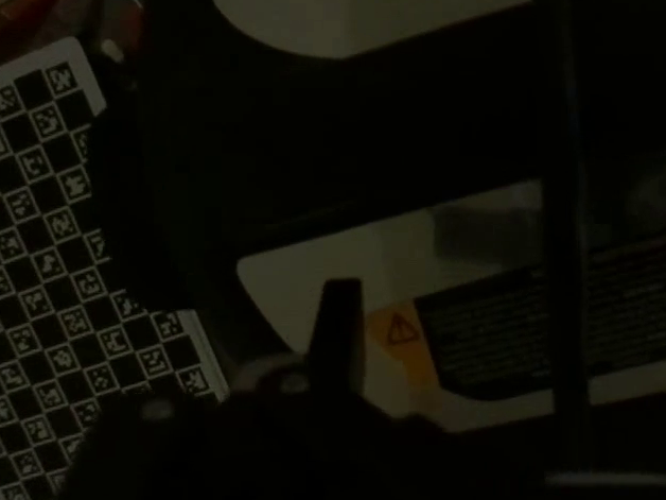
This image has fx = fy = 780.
The point at (133,362) is less than 0.2 m from camera, true? Return JSON.
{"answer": false}
The point at (32,49) is less than 0.23 m from camera, true? Return JSON.
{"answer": false}
The point at (245,264) is less than 0.6 m from camera, true? Return JSON.
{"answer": true}
The point at (117,247) is less than 0.13 m from camera, true? Return JSON.
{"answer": false}
